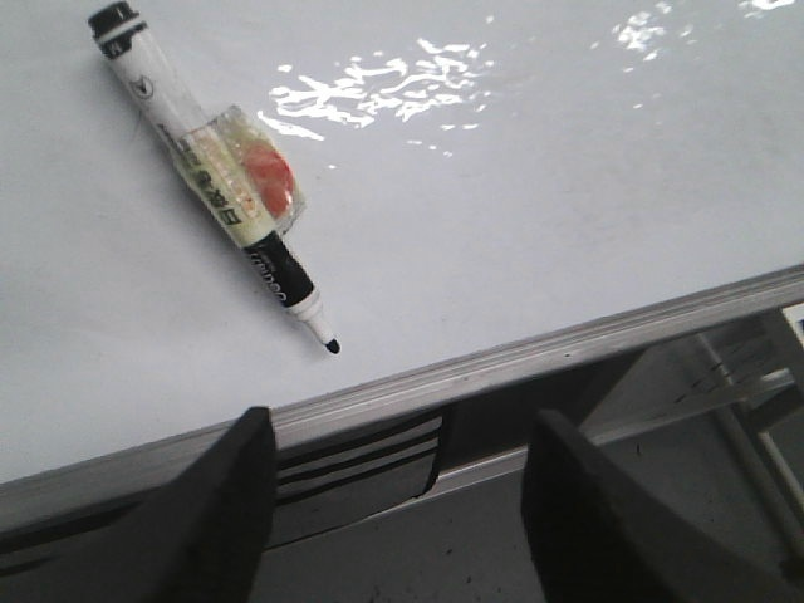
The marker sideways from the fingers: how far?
5.9 cm to the left
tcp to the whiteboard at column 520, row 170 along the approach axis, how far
15.2 cm
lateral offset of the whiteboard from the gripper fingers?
5.0 cm to the right
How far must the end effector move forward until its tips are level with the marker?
9.5 cm
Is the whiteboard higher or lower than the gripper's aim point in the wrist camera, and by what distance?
2.4 cm up
